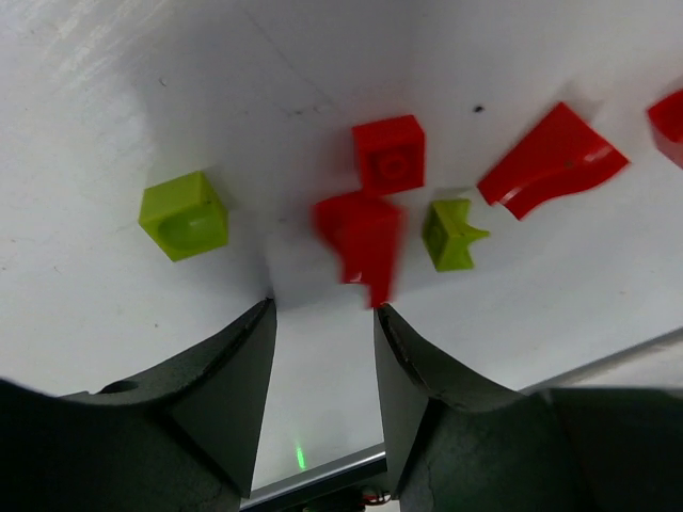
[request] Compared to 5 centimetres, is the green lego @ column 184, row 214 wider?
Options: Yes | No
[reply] No
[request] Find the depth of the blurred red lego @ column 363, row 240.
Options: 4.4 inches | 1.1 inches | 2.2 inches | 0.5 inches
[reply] 4.4 inches
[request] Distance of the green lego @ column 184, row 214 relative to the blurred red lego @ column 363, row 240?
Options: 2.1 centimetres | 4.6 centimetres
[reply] 4.6 centimetres
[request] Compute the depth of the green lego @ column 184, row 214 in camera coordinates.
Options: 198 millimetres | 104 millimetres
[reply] 104 millimetres
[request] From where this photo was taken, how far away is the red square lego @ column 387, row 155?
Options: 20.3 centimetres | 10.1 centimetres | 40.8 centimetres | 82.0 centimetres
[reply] 10.1 centimetres
